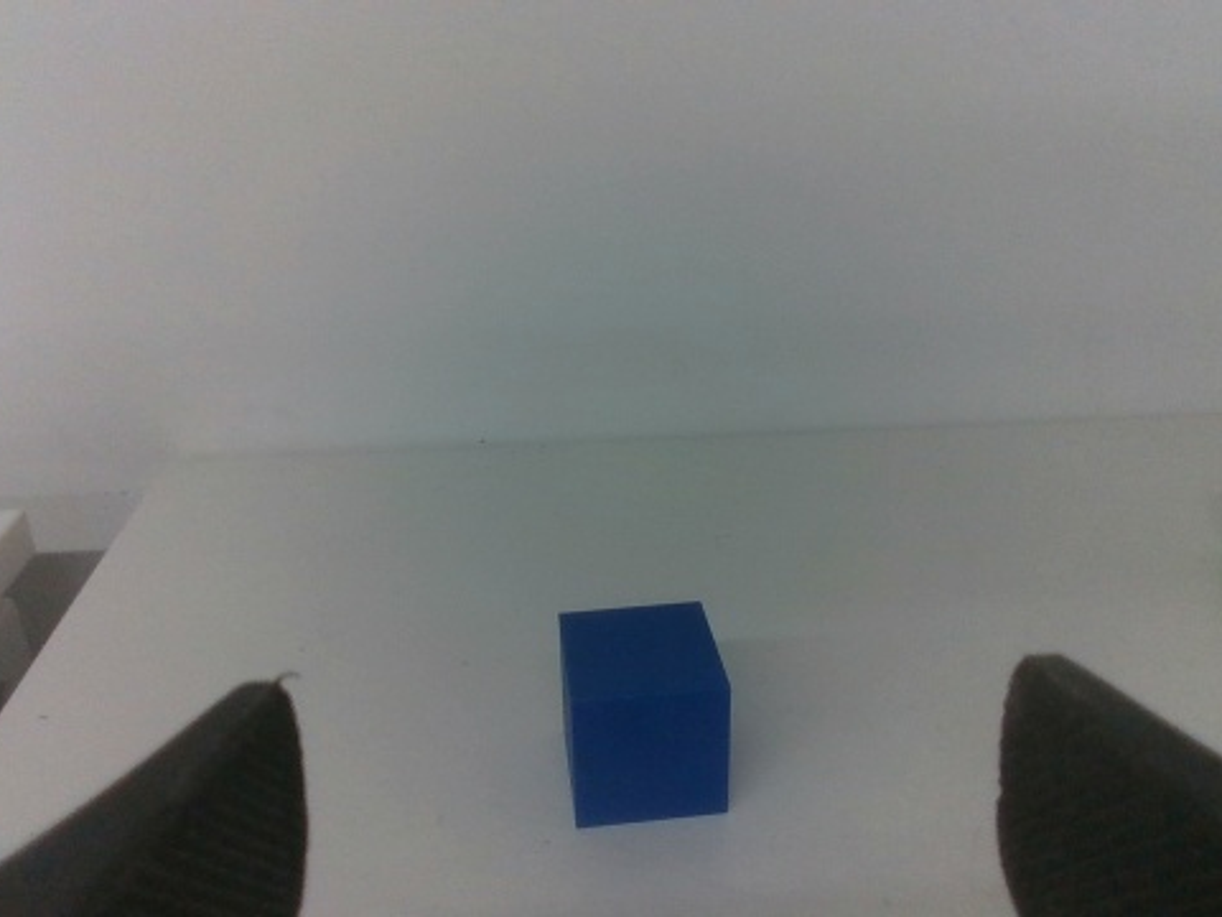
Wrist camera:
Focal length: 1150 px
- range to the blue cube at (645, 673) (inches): 14.2
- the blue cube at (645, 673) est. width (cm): 5.0
